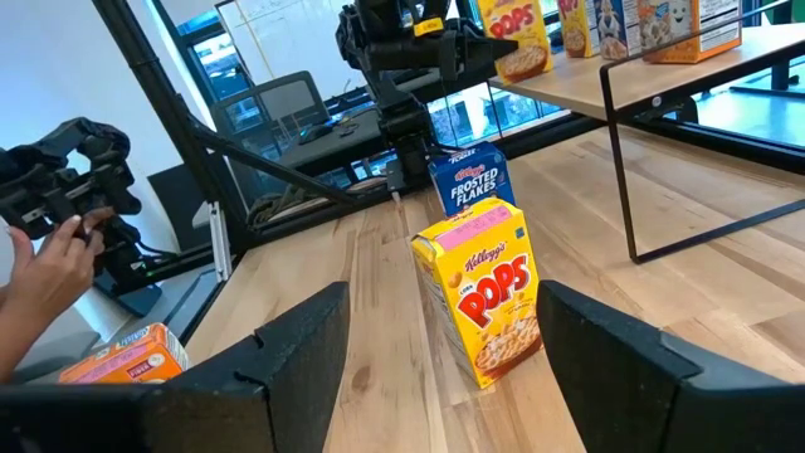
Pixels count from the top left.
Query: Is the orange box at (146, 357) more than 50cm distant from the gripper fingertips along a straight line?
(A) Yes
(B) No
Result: B
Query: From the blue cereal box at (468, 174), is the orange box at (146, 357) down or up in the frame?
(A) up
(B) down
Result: B
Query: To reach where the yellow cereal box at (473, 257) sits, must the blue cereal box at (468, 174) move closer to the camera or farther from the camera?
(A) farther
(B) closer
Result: B
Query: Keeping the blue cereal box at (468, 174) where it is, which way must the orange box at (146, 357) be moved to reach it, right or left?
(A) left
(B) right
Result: B
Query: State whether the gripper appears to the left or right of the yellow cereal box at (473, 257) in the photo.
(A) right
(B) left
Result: B
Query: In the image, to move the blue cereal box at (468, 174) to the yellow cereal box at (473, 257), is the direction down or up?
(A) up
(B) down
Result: B
